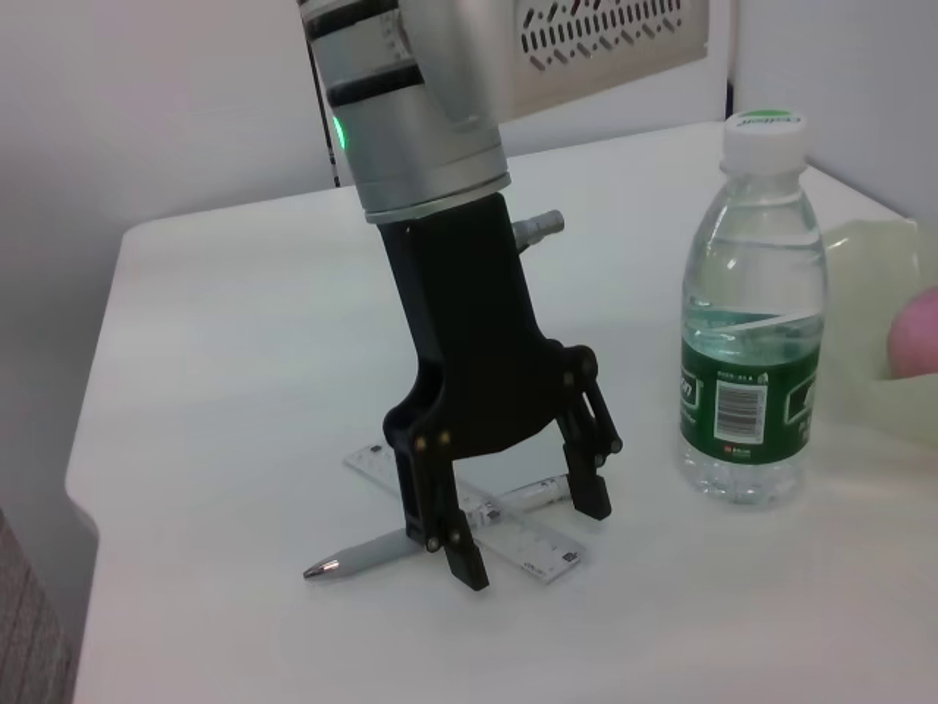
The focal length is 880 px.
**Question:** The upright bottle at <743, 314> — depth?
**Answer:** It's 0.369m away.

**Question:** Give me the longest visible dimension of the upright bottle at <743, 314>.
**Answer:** It's about 0.177m long.

